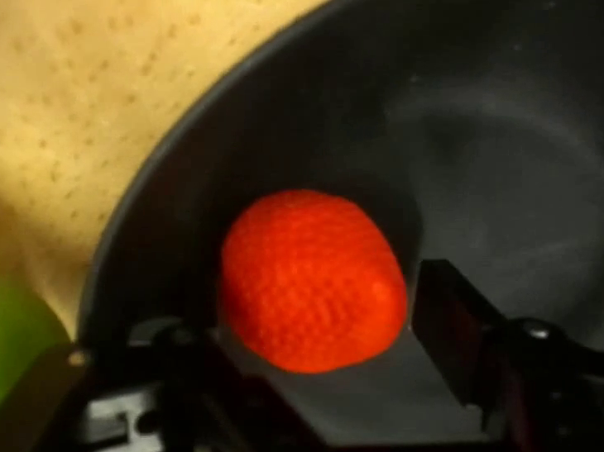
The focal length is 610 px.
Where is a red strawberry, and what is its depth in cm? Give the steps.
Location: (309, 281)
Endpoints: (313, 191), (313, 373)
Span in pixels = 373 - 191 = 182 px
Physical span ≈ 4.4 cm
Distance = focal length × physical span / span in pixels = 610 × 4.4 / 182 = 14.7 cm
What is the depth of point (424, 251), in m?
0.173
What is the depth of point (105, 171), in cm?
15.4
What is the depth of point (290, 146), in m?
0.146
